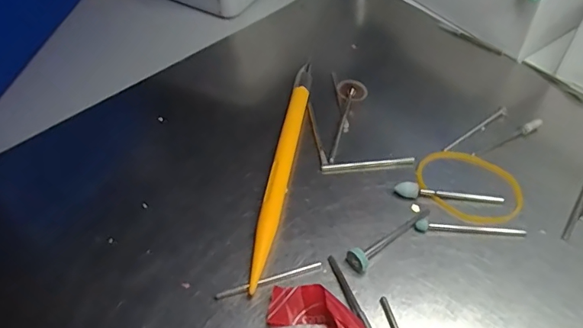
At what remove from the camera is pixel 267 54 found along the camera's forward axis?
1.104 feet

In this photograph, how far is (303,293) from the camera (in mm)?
182

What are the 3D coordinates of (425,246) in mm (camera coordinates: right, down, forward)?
(87, 54, 312)

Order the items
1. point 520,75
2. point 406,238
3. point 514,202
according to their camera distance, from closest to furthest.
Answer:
point 514,202
point 520,75
point 406,238

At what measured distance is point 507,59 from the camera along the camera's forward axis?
281 millimetres

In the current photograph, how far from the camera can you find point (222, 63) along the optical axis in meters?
0.31

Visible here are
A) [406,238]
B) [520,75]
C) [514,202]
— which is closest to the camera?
[514,202]

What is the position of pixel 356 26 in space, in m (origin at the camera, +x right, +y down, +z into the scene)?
(0.055, -0.116, 0.402)

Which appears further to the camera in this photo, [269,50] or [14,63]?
[269,50]

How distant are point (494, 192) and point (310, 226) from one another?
3.28 inches

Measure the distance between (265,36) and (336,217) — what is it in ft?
0.54

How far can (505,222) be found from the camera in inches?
8.09

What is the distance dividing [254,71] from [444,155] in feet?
0.52

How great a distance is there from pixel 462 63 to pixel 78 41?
271 millimetres

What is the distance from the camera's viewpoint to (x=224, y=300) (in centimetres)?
18.7

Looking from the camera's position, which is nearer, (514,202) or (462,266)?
(514,202)

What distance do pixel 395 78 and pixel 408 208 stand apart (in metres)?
0.21

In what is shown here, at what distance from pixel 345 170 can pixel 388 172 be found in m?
0.02

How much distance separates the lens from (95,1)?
14.21 inches

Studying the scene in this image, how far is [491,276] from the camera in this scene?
1.022 feet

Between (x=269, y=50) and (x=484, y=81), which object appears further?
(x=269, y=50)

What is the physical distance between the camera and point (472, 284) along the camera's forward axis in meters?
0.31

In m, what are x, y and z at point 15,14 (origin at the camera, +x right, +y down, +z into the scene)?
(-0.162, -0.087, 0.280)
